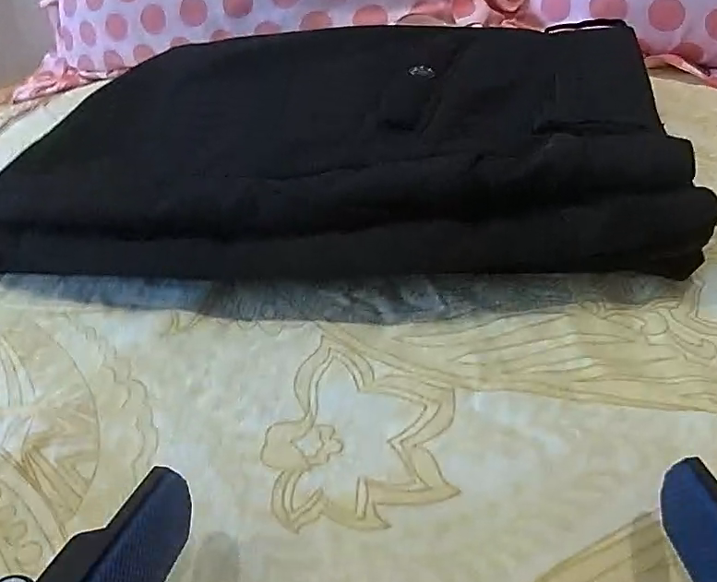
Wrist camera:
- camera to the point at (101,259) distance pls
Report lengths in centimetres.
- around 19.2cm
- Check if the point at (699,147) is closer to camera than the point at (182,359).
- no
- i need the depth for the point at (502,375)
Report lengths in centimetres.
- around 14.9cm
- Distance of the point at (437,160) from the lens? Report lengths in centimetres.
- around 16.5cm
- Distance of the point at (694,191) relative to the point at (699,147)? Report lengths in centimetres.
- around 13.3cm
